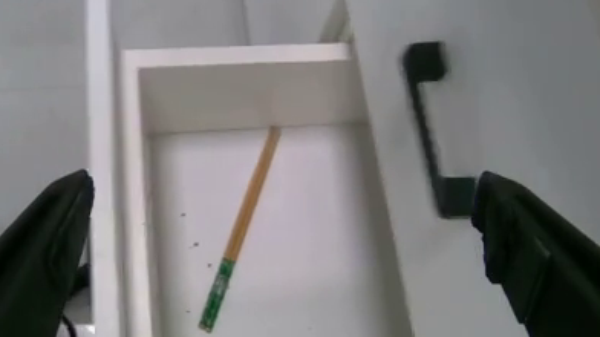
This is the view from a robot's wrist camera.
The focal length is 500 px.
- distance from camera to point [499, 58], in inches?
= 9.9
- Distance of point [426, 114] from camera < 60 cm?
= yes
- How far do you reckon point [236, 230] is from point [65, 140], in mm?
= 495
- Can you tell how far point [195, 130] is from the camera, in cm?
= 54.1
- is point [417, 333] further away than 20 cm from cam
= yes
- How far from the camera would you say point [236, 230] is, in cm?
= 50.9
